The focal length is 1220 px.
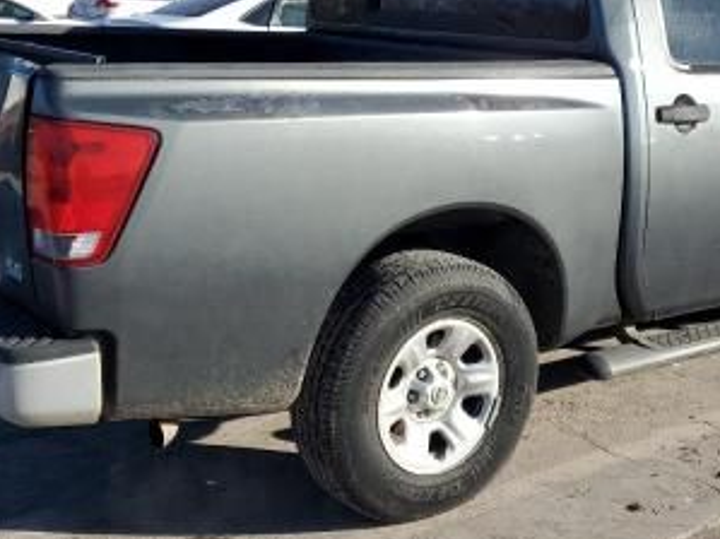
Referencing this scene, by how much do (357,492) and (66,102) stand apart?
146 cm

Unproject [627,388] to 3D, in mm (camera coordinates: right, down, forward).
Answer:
(1156, 515, 5222)

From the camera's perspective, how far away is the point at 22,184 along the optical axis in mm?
3245

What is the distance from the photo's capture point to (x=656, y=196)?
4.15 metres

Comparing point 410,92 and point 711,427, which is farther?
point 711,427

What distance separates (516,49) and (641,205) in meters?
0.80

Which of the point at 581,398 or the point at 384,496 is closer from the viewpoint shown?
the point at 384,496

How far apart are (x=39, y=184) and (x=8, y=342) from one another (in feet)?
1.42

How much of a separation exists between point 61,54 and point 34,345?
3.06ft

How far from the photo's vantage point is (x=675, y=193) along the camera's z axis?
13.8 feet

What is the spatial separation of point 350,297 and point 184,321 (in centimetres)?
55

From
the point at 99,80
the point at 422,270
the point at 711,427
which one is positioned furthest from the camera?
the point at 711,427

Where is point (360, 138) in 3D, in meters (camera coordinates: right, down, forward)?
(0.00, -0.38, 3.48)

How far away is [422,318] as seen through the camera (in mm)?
3697

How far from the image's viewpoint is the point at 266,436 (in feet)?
15.4

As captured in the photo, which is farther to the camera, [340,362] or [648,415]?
[648,415]

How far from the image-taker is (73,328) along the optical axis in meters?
3.26

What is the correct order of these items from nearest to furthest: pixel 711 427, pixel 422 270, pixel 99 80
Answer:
1. pixel 99 80
2. pixel 422 270
3. pixel 711 427

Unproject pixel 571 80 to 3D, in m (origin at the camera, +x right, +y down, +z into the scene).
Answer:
(0.70, -0.62, 3.95)

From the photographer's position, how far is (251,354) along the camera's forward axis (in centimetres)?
350

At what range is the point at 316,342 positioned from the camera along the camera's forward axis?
3650 mm

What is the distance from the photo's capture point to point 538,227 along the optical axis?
3938 millimetres

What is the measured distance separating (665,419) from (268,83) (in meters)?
2.37
